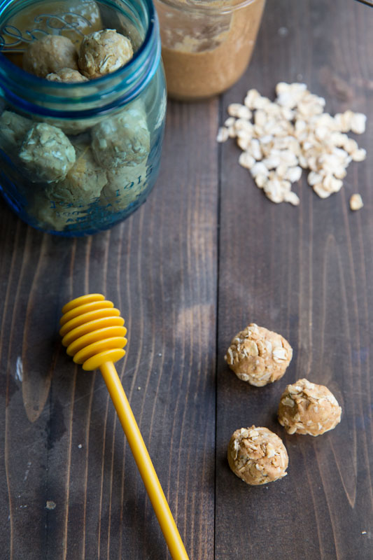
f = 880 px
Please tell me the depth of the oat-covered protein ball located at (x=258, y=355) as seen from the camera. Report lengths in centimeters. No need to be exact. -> That's 43 cm.
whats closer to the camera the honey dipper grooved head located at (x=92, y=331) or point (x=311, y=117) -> It's the honey dipper grooved head located at (x=92, y=331).
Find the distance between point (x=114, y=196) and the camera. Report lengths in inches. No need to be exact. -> Somewhere near 16 in.
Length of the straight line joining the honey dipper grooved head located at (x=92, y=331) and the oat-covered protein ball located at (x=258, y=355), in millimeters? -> Roughly 81 mm.
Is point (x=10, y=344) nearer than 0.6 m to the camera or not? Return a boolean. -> true
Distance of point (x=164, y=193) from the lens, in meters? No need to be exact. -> It's about 0.48 m away.
